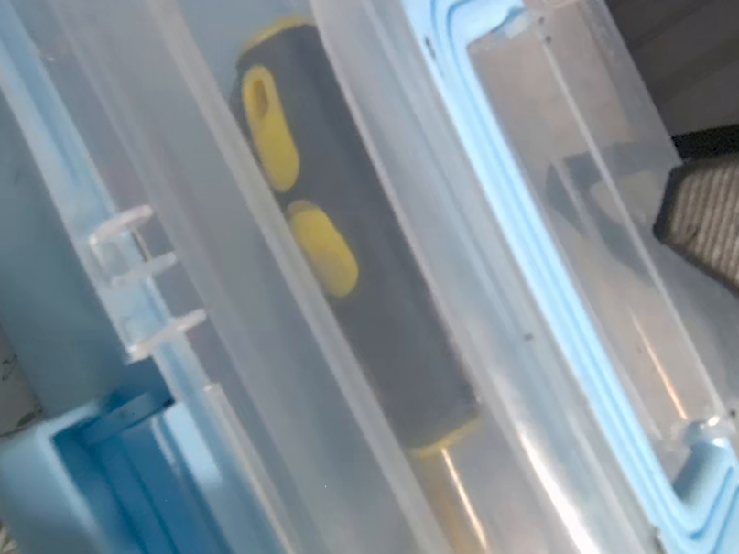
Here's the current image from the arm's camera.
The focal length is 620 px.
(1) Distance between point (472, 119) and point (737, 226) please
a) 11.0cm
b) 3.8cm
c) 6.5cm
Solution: c) 6.5cm
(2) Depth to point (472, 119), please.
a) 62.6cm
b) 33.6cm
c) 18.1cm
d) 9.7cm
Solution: d) 9.7cm
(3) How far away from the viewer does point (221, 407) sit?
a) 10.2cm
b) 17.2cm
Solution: a) 10.2cm
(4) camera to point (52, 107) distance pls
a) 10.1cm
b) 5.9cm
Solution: a) 10.1cm
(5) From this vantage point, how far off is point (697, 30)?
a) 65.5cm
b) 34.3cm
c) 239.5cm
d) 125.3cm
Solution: a) 65.5cm
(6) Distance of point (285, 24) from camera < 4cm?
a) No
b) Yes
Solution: a) No
